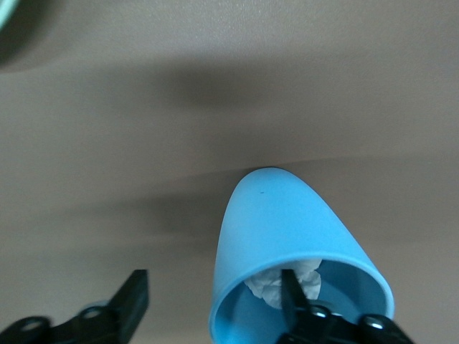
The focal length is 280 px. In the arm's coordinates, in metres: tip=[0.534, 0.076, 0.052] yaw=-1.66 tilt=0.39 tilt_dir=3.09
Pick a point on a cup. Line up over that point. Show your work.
Cup: at (287, 229)
Spot straight below the gripper: (216, 221)
Offset right in the image ≈ 0.034 m
Offset up in the image ≈ 0.055 m, ignoring height (the point only appears below the landing spot because of the viewpoint)
Image right, in the arm's axes = (cos(yaw), sin(yaw)) = (cos(-1.66), sin(-1.66)) = (-0.089, -0.996)
Image up, in the arm's axes = (-sin(yaw), cos(yaw)) = (0.996, -0.089)
Move = offset right · image right + offset up · image up = 0.034 · (-0.089, -0.996) + 0.055 · (0.996, -0.089) = (0.052, -0.039) m
New position = tip + move = (0.534, 0.076) + (0.052, -0.039) = (0.586, 0.037) m
Length of the move = √(0.052² + (-0.039)²) = 0.065 m
Lined up to begin with (within 0.02 m)? 0.065 ≥ 0.02, so no
